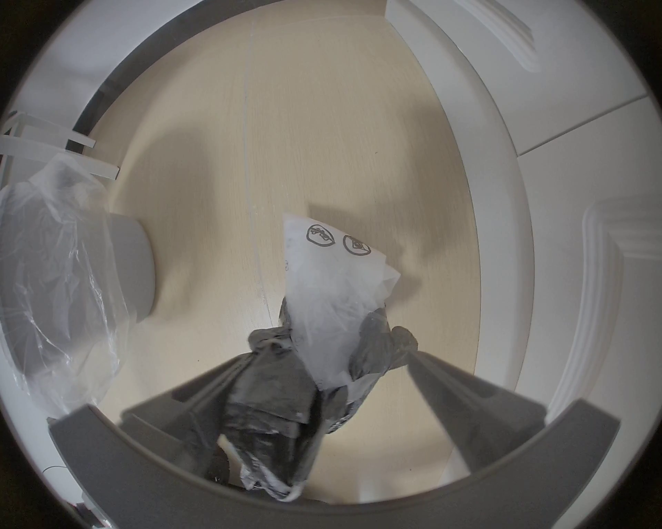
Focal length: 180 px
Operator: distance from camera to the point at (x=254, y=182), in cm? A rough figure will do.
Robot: About 19 cm.
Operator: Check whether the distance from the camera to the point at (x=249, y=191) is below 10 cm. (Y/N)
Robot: N
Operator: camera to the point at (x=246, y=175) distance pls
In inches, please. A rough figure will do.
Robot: Maybe 7 in.
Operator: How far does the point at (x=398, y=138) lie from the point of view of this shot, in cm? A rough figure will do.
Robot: Looks like 18 cm.
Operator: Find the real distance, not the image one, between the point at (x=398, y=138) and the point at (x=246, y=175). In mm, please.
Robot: They're about 186 mm apart.
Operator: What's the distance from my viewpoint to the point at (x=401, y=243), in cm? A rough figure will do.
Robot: Approximately 19 cm.
